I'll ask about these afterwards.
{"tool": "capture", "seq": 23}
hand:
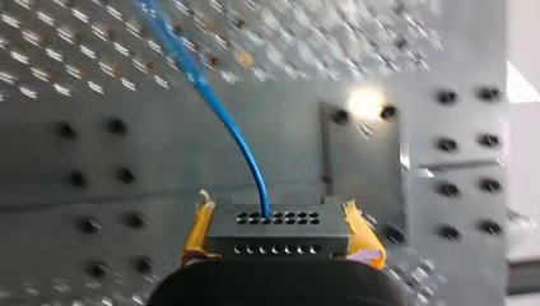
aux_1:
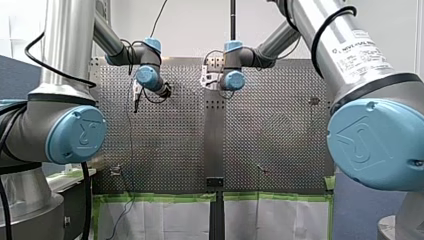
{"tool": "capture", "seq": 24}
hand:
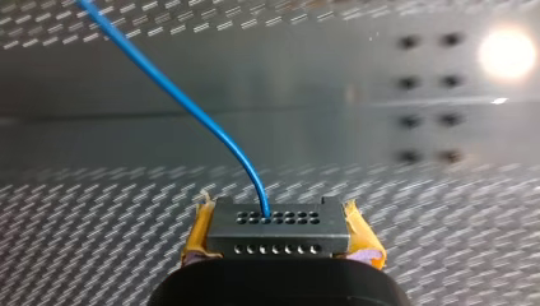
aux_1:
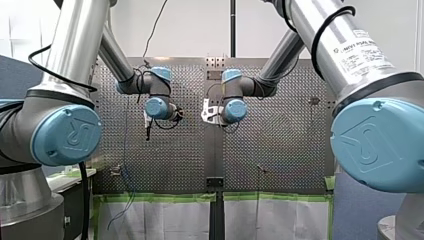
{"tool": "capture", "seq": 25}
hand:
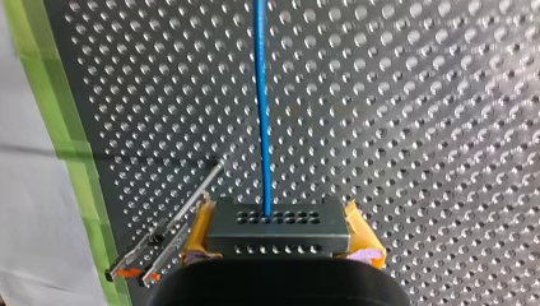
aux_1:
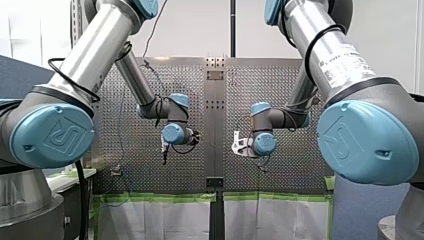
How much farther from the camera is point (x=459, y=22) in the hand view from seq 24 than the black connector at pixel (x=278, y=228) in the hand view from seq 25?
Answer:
16.3 centimeters
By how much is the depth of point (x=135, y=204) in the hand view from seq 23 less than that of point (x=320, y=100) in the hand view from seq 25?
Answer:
8.6 centimeters
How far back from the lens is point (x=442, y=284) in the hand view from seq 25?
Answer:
around 39.4 centimeters
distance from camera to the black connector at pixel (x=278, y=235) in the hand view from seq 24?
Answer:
around 11.2 centimeters
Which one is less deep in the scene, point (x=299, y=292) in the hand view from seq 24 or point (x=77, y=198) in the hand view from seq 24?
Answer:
point (x=299, y=292) in the hand view from seq 24
